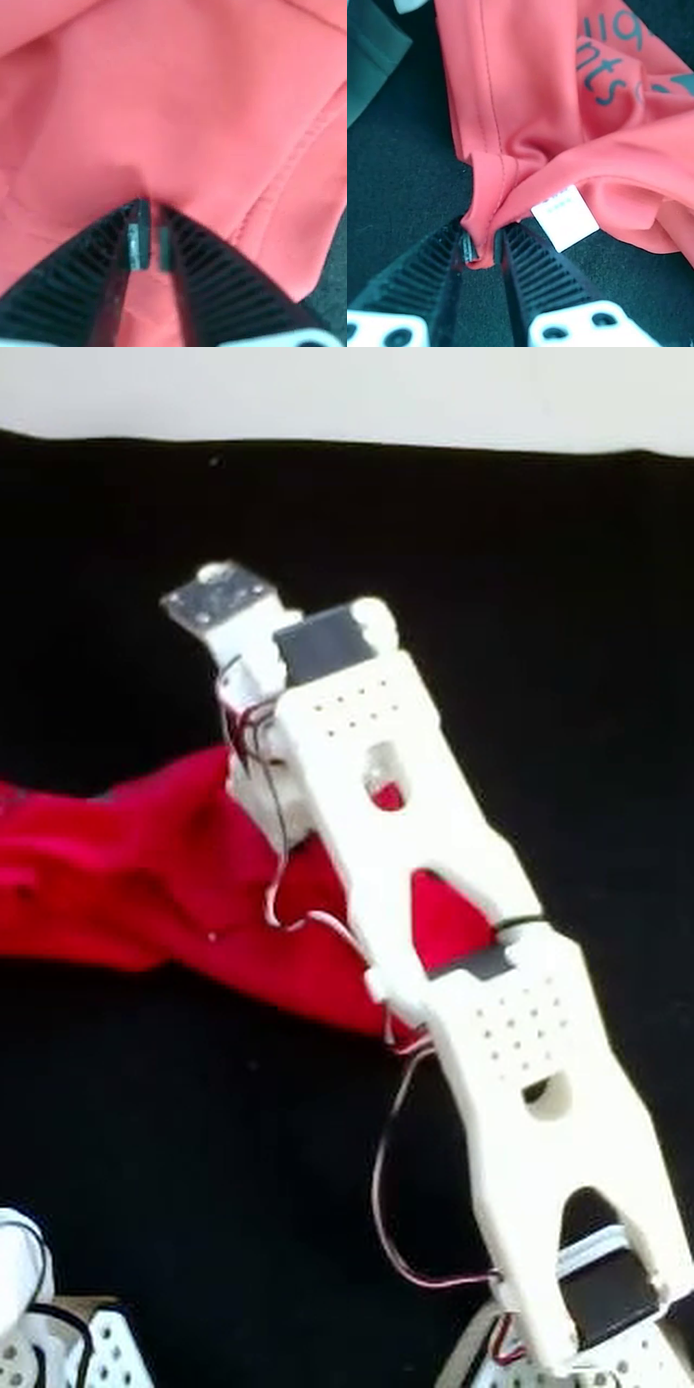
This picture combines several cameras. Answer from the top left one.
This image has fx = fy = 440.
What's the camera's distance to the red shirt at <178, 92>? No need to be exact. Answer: 5 inches
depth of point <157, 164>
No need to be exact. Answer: 5 inches
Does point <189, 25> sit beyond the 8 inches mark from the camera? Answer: no
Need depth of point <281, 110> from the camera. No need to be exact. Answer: 5 inches
